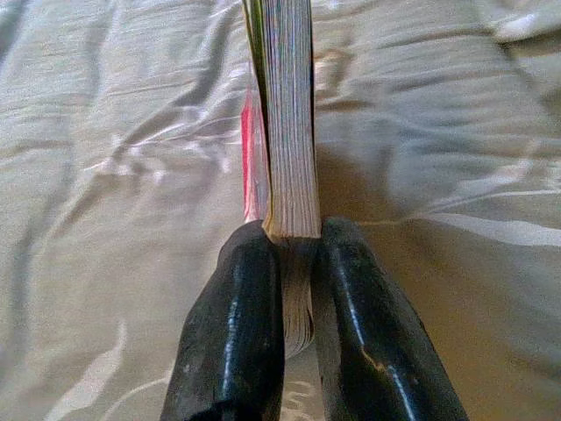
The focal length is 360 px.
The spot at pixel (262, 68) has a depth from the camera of 0.081 metres.
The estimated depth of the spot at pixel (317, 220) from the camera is 0.082 metres.
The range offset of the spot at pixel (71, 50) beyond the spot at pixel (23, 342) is 0.170 metres.
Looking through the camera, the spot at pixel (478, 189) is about 0.203 metres away.
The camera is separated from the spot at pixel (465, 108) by 0.235 metres.
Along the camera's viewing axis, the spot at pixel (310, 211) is 0.081 metres out.
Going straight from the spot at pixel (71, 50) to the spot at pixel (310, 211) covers 0.428 metres.
